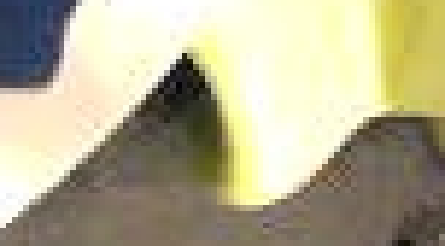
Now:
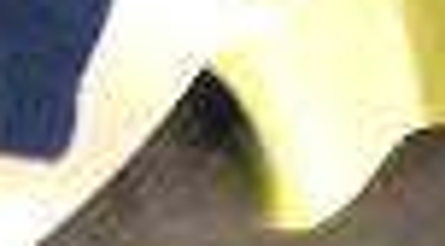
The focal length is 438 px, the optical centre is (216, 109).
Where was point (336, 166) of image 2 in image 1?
[296, 146]
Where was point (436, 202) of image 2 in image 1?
[386, 188]
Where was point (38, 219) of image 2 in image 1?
[10, 198]
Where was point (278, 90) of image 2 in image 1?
[246, 69]
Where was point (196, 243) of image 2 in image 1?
[148, 211]
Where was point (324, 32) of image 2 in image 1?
[297, 12]
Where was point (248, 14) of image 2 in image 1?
out of view
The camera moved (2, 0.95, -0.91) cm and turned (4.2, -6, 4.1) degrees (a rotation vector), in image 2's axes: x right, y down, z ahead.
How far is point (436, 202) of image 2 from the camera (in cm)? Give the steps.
Match in image 1: (386, 188)
Lens distortion: too large to triangulate
Depth by eye ≈ 207.0 cm
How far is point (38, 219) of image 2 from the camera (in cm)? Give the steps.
Match in image 1: (10, 198)
Lens distortion: too large to triangulate
Depth by eye ≈ 25.3 cm
